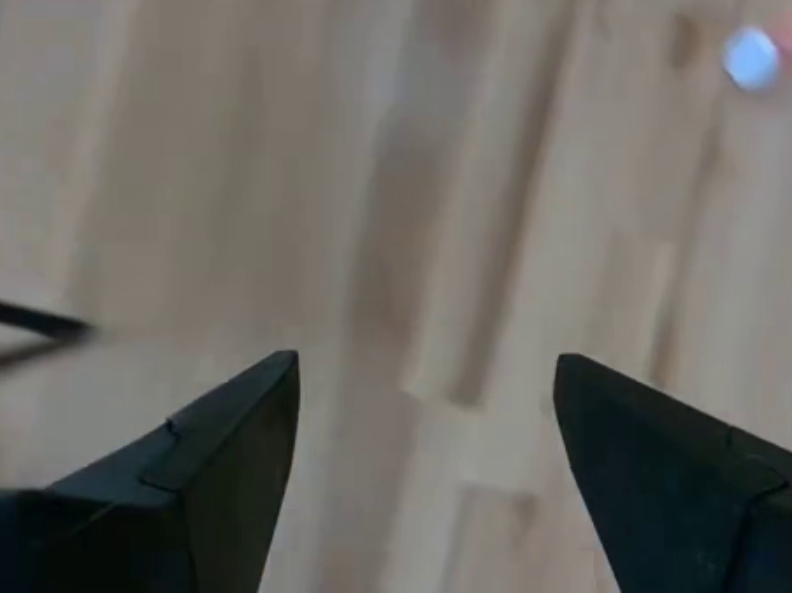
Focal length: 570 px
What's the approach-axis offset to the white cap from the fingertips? 23 centimeters
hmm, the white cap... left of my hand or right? right
